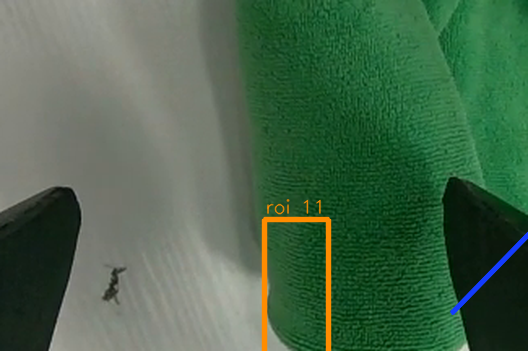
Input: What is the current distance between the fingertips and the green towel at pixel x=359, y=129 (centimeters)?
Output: Around 3.1cm, I'd say.
